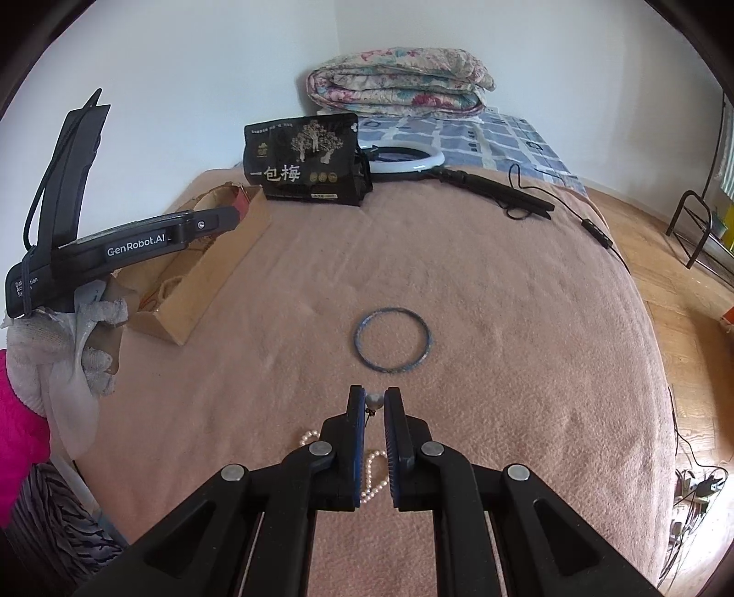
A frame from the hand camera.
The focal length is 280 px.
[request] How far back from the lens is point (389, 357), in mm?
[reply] 254 mm.
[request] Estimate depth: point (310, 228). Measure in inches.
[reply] 15.6 in.
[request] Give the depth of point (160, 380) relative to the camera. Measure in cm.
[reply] 25.4 cm.
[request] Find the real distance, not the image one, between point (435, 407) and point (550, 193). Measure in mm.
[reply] 495 mm.
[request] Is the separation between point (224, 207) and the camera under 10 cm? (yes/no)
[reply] No.
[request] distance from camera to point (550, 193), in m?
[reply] 0.437 m.
